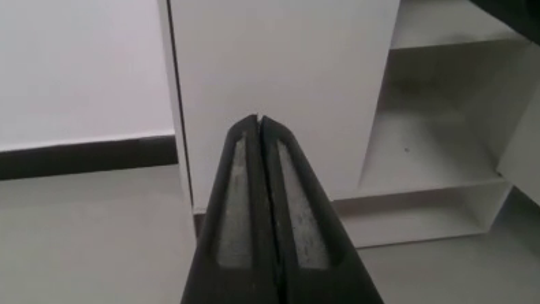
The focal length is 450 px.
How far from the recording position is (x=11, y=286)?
1.967 ft

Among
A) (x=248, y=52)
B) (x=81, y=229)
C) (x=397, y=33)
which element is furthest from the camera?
(x=81, y=229)

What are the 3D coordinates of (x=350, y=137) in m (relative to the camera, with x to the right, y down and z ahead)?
(0.093, -0.017, 0.537)

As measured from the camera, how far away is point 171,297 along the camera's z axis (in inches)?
23.99

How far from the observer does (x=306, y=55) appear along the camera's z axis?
1.486 ft

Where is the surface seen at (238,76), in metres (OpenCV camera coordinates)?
(-0.034, -0.077, 0.450)

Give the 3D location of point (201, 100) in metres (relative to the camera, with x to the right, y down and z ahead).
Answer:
(-0.073, -0.053, 0.458)

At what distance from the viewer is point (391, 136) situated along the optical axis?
0.678 m

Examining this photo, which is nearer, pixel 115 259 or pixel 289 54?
pixel 289 54

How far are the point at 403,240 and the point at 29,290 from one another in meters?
0.565

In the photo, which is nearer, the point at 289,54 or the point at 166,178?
the point at 289,54

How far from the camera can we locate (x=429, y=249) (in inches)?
27.79

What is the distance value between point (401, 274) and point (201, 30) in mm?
468

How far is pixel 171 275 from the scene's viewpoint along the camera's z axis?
0.634 meters

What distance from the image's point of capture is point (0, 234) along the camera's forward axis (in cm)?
65.5

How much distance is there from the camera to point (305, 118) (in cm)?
50.4

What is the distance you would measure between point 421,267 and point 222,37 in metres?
0.470

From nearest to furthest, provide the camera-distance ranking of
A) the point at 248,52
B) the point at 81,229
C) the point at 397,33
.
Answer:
1. the point at 248,52
2. the point at 397,33
3. the point at 81,229

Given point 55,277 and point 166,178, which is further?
point 166,178

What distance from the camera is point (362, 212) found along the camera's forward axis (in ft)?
2.337

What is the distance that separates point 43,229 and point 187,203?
28.9cm

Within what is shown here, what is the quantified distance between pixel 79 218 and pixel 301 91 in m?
0.435

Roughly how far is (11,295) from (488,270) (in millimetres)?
696
